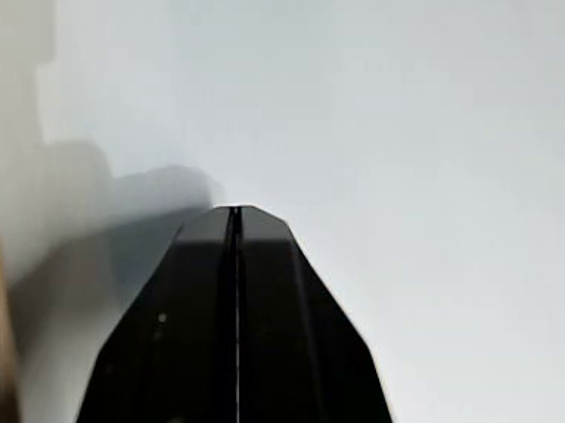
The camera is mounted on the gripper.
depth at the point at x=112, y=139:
8.8 centimeters.
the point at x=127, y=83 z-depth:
9.1 centimeters.
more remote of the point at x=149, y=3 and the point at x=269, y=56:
The point at x=269, y=56.
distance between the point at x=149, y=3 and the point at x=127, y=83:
2.0 centimeters.
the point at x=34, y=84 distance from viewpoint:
7.9 centimeters.
